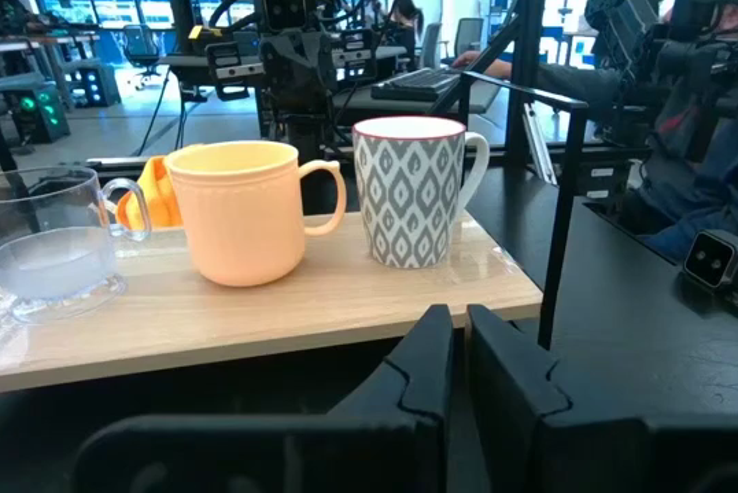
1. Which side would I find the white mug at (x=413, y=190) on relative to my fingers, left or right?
left
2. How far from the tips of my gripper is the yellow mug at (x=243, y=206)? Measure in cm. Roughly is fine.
22
